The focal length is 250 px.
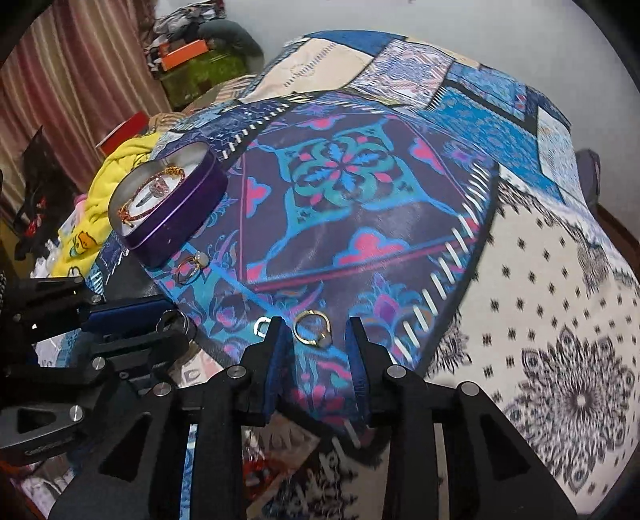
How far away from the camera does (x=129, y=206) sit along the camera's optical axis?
0.160 meters

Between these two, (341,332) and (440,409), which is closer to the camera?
(440,409)

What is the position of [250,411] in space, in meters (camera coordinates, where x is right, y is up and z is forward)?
(-0.018, -0.044, 0.063)

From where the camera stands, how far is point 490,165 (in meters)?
0.152

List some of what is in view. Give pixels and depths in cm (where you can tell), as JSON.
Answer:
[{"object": "small silver ring", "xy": [262, 325]}, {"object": "yellow blanket", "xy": [108, 196]}, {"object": "stone", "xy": [190, 269], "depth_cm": 14.2}, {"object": "purple heart-shaped tin", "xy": [176, 224], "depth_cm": 14.2}, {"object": "thin gold ring", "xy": [312, 329]}]

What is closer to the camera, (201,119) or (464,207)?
(464,207)

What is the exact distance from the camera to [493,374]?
0.325ft

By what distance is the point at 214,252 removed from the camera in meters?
0.147

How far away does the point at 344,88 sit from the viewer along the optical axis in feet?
1.271

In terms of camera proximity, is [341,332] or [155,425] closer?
[155,425]

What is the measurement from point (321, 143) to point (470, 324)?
16.2 centimetres

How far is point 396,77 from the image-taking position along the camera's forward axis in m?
0.375

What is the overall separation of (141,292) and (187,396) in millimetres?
104

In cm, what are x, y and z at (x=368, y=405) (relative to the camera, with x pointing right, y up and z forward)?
(1.7, -4.3, 6.6)

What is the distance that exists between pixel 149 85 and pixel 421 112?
1806 millimetres

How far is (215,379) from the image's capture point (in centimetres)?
7.2

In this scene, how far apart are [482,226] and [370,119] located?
0.423 feet

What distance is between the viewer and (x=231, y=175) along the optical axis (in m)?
0.184
